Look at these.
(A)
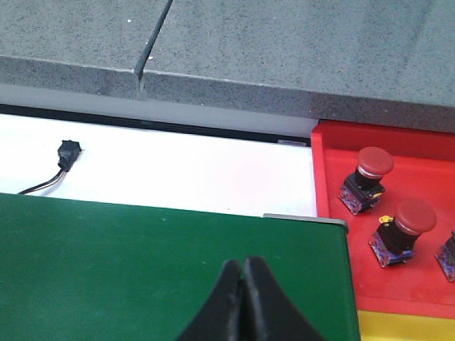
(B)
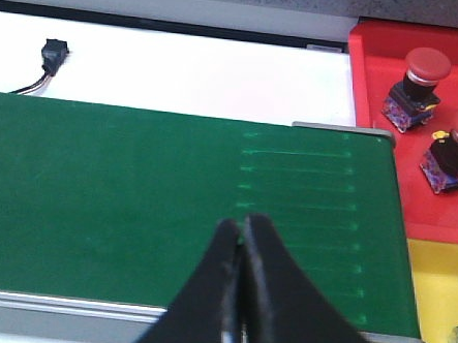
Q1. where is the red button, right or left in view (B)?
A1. right

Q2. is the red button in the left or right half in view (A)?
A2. right

